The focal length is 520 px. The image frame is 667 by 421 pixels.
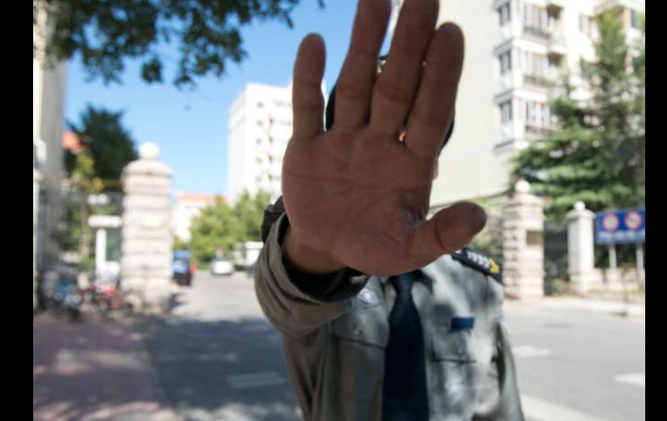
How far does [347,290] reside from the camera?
3.74ft

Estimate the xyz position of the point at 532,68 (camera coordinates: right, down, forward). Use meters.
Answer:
(9.04, -6.42, 23.68)

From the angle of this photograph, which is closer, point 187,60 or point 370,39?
point 370,39

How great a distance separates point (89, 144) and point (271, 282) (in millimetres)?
32911

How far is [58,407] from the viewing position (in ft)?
15.4

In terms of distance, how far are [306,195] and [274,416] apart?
398 centimetres

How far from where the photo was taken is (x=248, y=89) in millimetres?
5253

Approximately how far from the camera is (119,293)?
11.3 m

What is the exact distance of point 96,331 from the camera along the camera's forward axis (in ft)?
29.7

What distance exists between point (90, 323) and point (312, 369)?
9776mm

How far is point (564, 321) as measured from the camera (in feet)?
34.8

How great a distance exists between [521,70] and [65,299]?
20446 mm

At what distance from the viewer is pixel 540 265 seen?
15071 mm

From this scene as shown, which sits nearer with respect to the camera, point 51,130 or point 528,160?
point 51,130

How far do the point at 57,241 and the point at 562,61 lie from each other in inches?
787

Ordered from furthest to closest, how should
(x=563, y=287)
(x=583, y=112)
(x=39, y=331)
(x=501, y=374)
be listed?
(x=583, y=112)
(x=563, y=287)
(x=39, y=331)
(x=501, y=374)

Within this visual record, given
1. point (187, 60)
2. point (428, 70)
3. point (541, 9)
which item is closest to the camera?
point (428, 70)

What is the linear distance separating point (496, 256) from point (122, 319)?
11.2 meters

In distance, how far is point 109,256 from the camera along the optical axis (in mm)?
18473

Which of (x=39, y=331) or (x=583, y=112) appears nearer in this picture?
(x=39, y=331)

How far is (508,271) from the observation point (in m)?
15.2

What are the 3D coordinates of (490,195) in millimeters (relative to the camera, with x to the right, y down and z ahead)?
(6684, -626, 22220)

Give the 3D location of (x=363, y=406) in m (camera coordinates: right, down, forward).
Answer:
(0.08, 0.51, 1.36)
